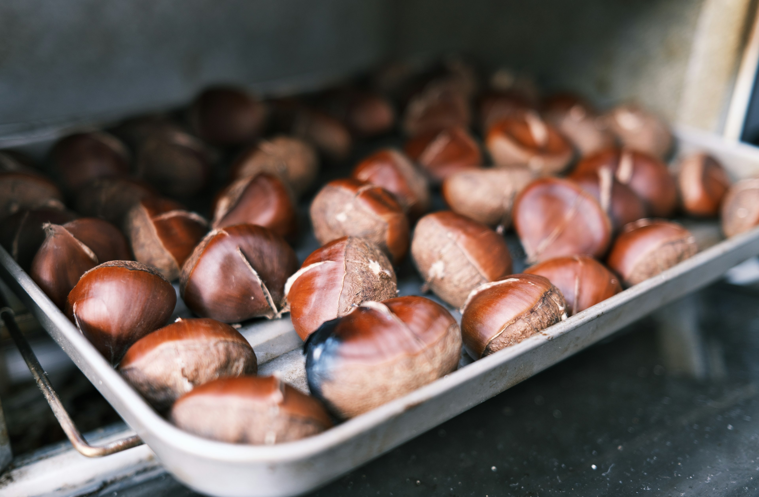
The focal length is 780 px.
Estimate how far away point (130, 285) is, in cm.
19.6
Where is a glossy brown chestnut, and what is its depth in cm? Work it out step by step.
Pixel: (250, 411)
Endpoints: (172, 408), (328, 416)
Apparent span = √((328 - 172)² + (416 - 408)²) = 156 px
Physical span ≈ 3.2 cm
Distance = focal length × physical span / apparent span = 780 × 3.2 / 156 = 16.0 cm
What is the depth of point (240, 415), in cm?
15.7
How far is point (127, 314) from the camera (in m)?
0.193
